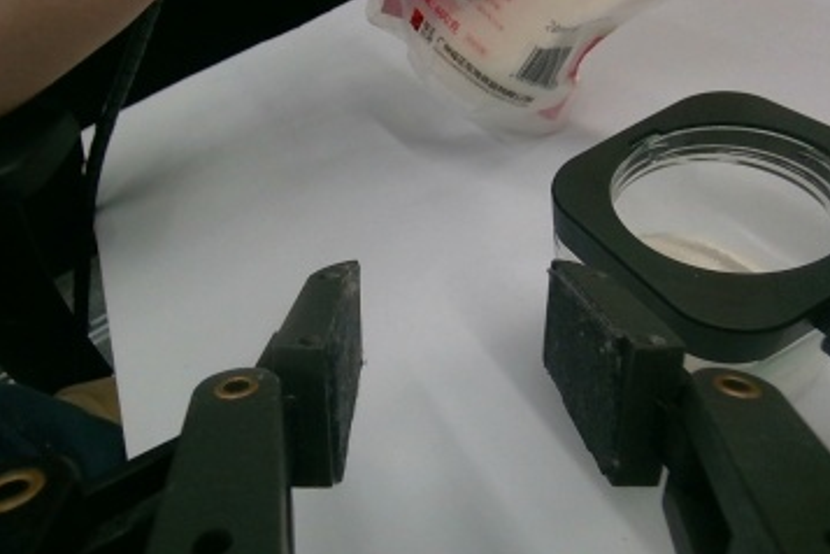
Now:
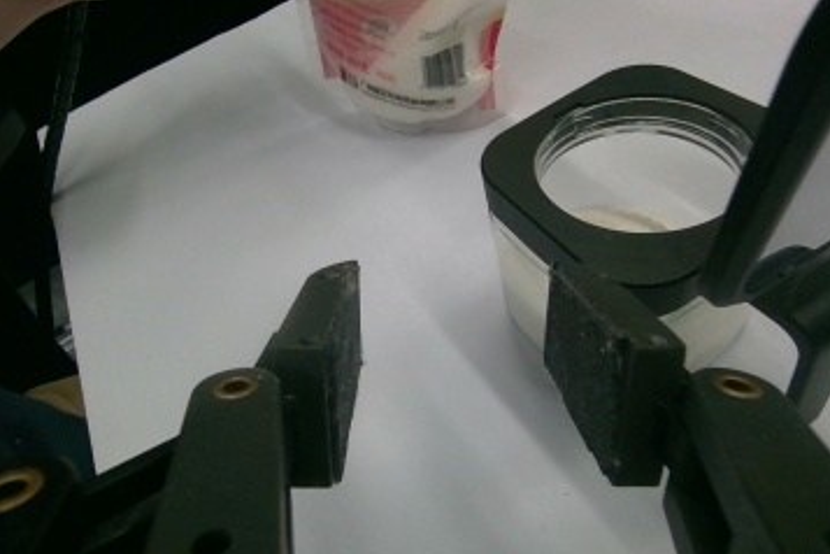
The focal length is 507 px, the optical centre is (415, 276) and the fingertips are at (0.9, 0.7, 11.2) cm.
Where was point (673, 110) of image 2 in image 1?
[758, 140]
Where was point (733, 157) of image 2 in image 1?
[827, 194]
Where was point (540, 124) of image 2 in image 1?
[615, 148]
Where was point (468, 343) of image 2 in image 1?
[516, 368]
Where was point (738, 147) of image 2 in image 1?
out of view
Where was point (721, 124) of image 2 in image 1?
[814, 157]
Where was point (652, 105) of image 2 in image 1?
[735, 135]
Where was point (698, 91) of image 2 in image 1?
[789, 123]
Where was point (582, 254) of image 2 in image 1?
[656, 285]
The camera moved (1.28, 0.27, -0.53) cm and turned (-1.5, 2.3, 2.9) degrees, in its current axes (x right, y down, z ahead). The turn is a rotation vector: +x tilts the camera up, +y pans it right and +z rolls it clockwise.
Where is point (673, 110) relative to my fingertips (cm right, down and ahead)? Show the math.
Same point in image 1: (758, 140)
Lens distortion: small
Without the rotation = (758, 140) rotated by (1.5, -2.3, -2.9) degrees = (724, 113)
Shift in x = 724 - 673 = 51 px
Pixels from centre = 724 - 415 = 309 px
Depth = (focal length * move right - pixels from centre * move ahead) / shift = (507 * 1.28 - 309 * (-0.53)) / 51 = (648.96 - (-163.77)) / 51 = 812.73 / 51 = 15.9 cm
Right of the camera = (x - centre x) * depth / focal length = (673 - 415) * 15.9 / 507 = 8.1 cm
Down from the camera = (y - centre y) * depth / focal length = (110 - 276) * 15.9 / 507 = -5.2 cm
Offset = (right, down, depth) - fingertips = (8.1, -5.2, 15.9) - (0.9, 0.7, 11.2) = (7.2, -5.9, 4.7) cm
Would closing now pinch that exact spot? no
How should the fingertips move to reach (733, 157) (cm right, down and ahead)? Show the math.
Same point in image 1: (827, 194)
Lens distortion: small
Without the rotation = (827, 194) rotated by (1.5, -2.3, -2.9) degrees = (791, 163)
Shift in x = 791 - 733 = 58 px
Pixels from centre = 791 - 415 = 376 px
Depth = (focal length * move right - pixels from centre * move ahead) / shift = (507 * 1.28 - 376 * (-0.53)) / 58 = (648.96 - (-199.28)) / 58 = 848.24 / 58 = 14.6 cm
Right of the camera ~ 9.3 cm
Down from the camera ~ -3.5 cm
Offset = (right, down, depth) - fingertips = (9.3, -3.5, 14.6) - (0.9, 0.7, 11.2) = (8.4, -4.2, 3.4) cm
Would closing now pinch that exact spot? no
